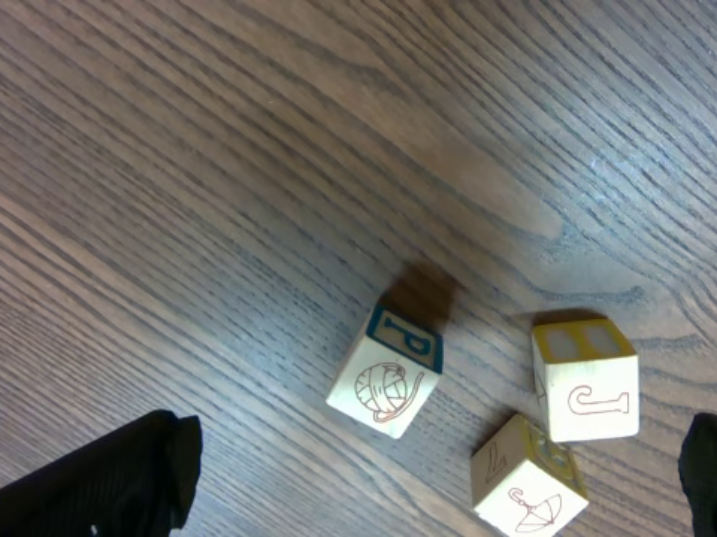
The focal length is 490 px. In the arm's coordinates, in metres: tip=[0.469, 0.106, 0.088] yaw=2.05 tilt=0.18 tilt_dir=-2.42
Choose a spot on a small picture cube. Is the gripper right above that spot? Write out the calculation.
Small picture cube: at (392, 370)
Going straight down, the gripper lands at: (429, 290)
Offset right in the picture ≈ -0.012 m
Offset up in the picture ≈ -0.019 m
Picture right, in the arm's axes = (cos(yaw), sin(yaw)) = (cos(2.05), sin(2.05)) = (-0.461, 0.887)
Picture up, in the arm's axes = (-sin(yaw), cos(yaw)) = (-0.887, -0.461)
Move = offset right * picture right + offset up * picture up = -0.012 * (-0.461, 0.887) + (-0.019) * (-0.887, -0.461) = (0.022, -0.002) m
Target = tip + move = (0.469, 0.106) + (0.022, -0.002) = (0.491, 0.104) m
Length of the move = sqrt(0.022^2 + (-0.002)^2) = 0.022 m
Lined up (within 0.02 m)? 0.022 >= 0.02, so no
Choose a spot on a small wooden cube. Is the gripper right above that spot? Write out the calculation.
Small wooden cube: at (584, 352)
Going straight down, the gripper lands at: (429, 290)
Offset right in the picture ≈ 0.052 m
Offset up in the picture ≈ -0.012 m
Picture right, in the arm's axes = (cos(yaw), sin(yaw)) = (cos(2.05), sin(2.05)) = (-0.461, 0.887)
Picture up, in the arm's axes = (-sin(yaw), cos(yaw)) = (-0.887, -0.461)
Move = offset right * picture right + offset up * picture up = 0.052 * (-0.461, 0.887) + (-0.012) * (-0.887, -0.461) = (-0.013, 0.052) m
Target = tip + move = (0.469, 0.106) + (-0.013, 0.052) = (0.456, 0.158) m
Length of the move = sqrt((-0.013)^2 + 0.052^2) = 0.054 m
Lined up (within 0.02 m)? 0.054 >= 0.02, so no
